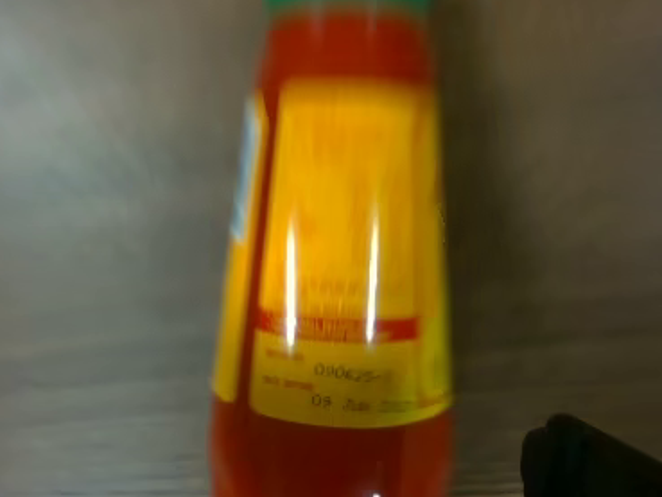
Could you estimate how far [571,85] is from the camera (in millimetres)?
156

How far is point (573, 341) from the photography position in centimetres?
16.8

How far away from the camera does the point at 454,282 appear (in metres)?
0.169

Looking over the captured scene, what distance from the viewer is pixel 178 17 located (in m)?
0.162

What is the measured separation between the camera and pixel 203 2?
0.161 meters

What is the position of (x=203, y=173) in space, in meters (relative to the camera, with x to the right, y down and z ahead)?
(-0.038, -0.022, 0.170)

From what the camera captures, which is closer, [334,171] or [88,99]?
[334,171]

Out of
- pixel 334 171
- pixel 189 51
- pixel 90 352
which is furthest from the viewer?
pixel 90 352

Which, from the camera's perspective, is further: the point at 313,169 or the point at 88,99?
the point at 88,99

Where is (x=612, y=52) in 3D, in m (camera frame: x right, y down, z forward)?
(0.070, -0.049, 0.154)

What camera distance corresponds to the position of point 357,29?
117 millimetres

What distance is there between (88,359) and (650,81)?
181 millimetres

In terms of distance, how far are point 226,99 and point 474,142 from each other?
70 millimetres

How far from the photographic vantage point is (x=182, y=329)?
18.0 cm

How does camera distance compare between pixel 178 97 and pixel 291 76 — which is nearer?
pixel 291 76

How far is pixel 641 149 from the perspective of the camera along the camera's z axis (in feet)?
0.516

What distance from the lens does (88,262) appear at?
7.05 inches

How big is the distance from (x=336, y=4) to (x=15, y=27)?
111 mm

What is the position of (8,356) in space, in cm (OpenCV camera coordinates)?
(-11.1, 3.7, 18.9)

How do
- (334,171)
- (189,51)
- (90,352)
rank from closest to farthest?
1. (334,171)
2. (189,51)
3. (90,352)

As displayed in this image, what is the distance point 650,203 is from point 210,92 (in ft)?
0.398

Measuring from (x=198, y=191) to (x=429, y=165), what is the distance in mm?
77

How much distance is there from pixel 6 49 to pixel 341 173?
125mm
